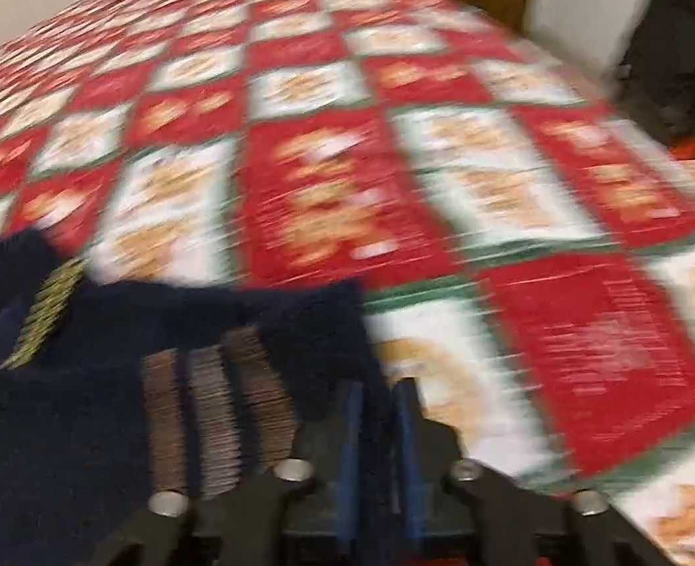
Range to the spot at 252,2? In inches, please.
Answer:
Roughly 18.6 in.
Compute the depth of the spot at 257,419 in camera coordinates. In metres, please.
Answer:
Somewhere near 0.122 m.
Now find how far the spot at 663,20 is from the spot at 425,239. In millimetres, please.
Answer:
Around 1814 mm, point to point.
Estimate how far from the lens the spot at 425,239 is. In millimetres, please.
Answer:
It's about 183 mm away.
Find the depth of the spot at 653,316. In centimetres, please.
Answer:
15.2 cm.
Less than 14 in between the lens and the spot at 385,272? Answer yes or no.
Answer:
Yes
